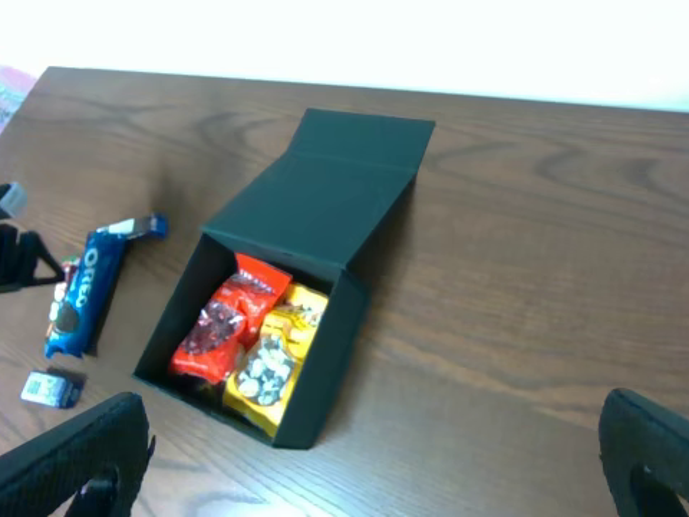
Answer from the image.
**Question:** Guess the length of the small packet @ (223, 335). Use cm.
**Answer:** roughly 13.9cm

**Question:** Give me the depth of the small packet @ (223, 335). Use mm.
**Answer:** roughly 503mm

